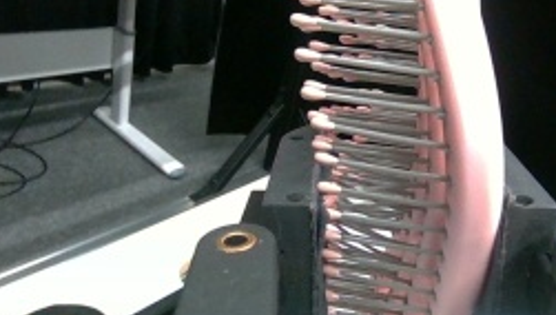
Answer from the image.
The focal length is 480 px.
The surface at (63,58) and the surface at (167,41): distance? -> About 0.65 m, straight-line.
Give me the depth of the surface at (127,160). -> About 1.75 m.
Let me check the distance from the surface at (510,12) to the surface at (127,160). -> Roughly 1.32 m in a straight line.
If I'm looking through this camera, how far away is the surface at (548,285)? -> The depth is 0.07 m.
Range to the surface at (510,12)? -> 1.15 m.
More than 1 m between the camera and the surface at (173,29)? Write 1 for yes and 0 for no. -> 1
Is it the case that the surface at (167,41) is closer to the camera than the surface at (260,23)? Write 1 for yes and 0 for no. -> 0
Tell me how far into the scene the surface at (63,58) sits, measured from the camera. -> It's roughly 1.67 m from the lens.
